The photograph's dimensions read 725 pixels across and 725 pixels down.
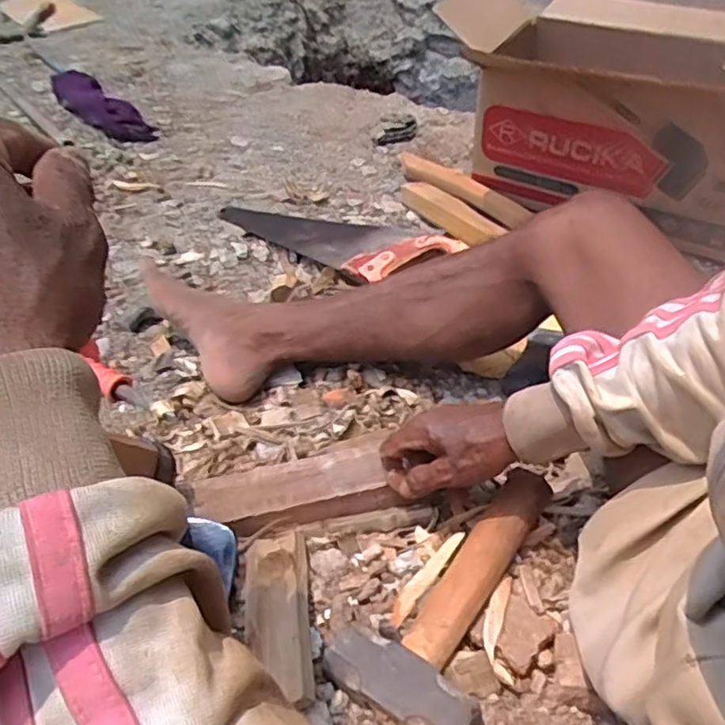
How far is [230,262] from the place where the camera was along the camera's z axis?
93.7 cm

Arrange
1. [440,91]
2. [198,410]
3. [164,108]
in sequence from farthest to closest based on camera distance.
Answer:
[440,91]
[164,108]
[198,410]

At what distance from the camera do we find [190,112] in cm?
128.9

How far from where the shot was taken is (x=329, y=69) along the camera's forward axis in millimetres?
2431

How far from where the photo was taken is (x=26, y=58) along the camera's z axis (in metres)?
1.362

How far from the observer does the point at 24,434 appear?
6.60 inches

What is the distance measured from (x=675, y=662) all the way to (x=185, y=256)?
825 mm

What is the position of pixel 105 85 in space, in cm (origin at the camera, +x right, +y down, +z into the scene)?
(-52.6, -56.8, 129.6)

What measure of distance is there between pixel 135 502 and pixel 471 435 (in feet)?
1.207

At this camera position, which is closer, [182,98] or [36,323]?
[36,323]

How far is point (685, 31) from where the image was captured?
104.6 centimetres

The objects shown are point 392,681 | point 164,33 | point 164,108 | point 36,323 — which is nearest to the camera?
point 36,323

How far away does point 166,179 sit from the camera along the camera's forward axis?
1106mm

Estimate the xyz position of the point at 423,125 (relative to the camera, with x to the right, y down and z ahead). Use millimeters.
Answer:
(126, -488, 1304)

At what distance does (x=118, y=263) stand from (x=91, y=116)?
41.5 cm

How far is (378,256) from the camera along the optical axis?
838 millimetres

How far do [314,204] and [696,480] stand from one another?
79.0 centimetres

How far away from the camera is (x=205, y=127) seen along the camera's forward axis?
49.35 inches

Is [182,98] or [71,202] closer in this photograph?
[71,202]

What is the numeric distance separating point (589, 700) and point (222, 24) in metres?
1.983

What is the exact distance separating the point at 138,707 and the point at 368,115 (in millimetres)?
1334

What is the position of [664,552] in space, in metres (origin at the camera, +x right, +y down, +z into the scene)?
(0.210, 0.132, 0.440)

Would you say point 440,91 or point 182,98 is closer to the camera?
point 182,98
